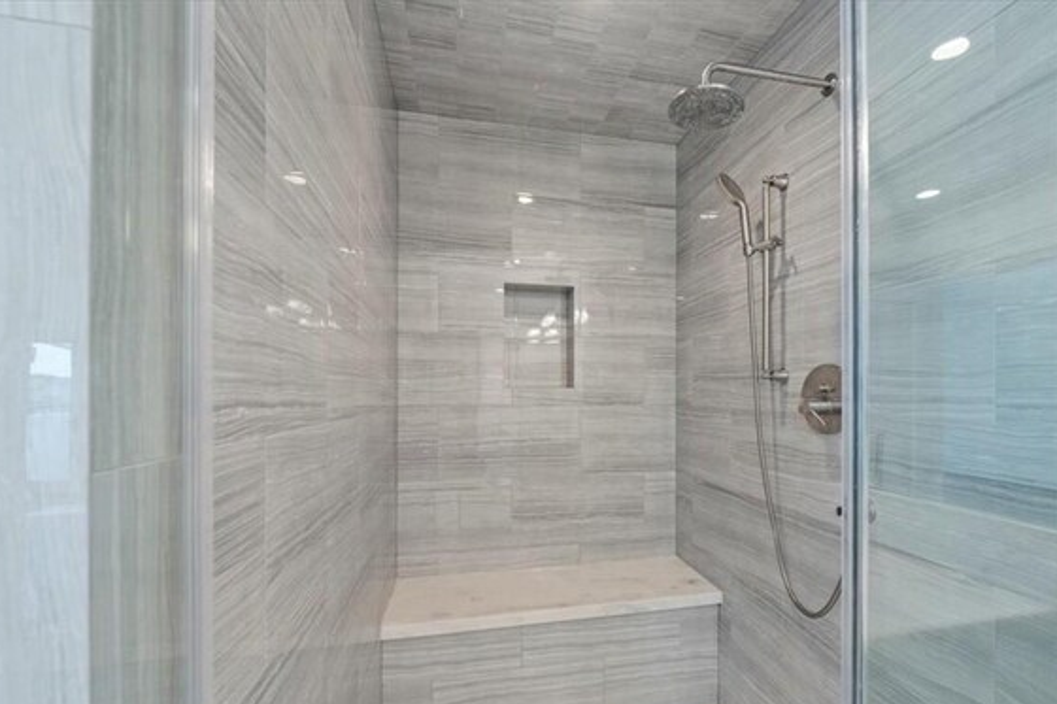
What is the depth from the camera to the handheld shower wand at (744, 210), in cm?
186.1
